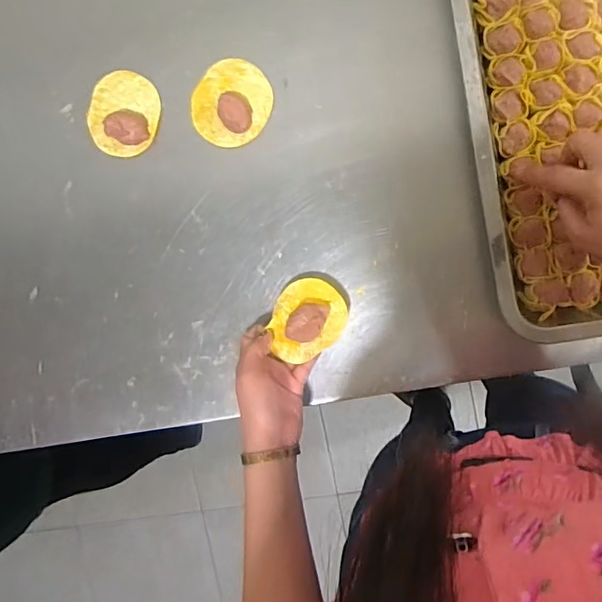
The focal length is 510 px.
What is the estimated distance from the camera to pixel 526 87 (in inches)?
16.76

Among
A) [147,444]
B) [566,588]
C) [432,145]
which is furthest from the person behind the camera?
[147,444]

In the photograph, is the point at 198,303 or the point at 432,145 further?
the point at 198,303

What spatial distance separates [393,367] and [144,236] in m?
0.294

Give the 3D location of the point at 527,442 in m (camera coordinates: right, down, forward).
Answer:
(0.187, 0.117, 0.404)

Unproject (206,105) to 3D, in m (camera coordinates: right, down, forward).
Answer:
(-0.092, -0.197, 0.530)

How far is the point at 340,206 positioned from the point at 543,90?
0.684 feet

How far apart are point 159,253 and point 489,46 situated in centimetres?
37.7

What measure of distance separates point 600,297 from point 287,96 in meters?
0.351

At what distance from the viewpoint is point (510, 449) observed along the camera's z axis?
1.324 feet

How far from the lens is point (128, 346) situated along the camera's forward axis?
58.3 cm

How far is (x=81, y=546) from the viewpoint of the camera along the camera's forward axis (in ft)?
5.389

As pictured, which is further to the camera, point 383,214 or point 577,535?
point 383,214

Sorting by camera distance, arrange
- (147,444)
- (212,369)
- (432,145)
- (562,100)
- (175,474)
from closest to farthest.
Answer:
(562,100)
(432,145)
(212,369)
(147,444)
(175,474)

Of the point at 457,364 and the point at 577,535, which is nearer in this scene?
the point at 577,535

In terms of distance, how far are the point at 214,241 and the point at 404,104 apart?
23.6cm

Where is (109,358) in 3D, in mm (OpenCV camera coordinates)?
(-206, 63, 588)

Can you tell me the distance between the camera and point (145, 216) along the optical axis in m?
0.556

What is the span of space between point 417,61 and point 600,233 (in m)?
0.248

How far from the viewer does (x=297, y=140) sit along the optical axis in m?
0.509

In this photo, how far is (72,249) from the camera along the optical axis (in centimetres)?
57.8

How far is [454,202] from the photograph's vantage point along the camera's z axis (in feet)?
1.580

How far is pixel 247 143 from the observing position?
52.2cm
